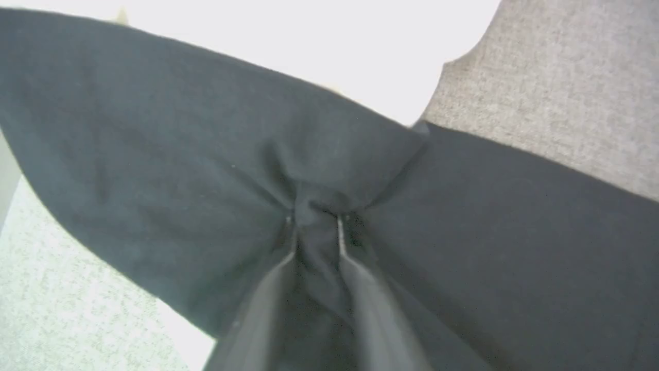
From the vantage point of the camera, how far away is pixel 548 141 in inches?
4.05

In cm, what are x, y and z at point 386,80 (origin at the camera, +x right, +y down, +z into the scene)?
(2.7, -4.5, 11.5)

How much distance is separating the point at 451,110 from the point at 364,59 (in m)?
0.04

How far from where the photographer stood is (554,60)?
110 millimetres

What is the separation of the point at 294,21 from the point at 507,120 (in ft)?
0.36

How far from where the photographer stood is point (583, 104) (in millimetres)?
104

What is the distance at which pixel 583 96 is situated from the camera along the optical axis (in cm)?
10.5

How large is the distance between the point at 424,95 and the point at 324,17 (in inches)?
2.49

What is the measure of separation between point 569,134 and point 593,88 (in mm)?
26

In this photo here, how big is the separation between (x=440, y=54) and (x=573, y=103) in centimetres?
6.1

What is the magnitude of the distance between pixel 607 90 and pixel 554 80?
0.078 ft

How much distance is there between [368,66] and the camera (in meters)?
0.12

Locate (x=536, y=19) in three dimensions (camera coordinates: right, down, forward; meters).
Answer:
(0.101, -0.077, 0.116)

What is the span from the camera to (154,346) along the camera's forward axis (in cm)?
11.4

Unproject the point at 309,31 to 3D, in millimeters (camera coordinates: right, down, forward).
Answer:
(-8, -71, 120)

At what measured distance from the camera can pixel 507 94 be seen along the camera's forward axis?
10.9 centimetres

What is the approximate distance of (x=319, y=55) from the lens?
0.12 metres

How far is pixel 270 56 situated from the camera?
0.381ft
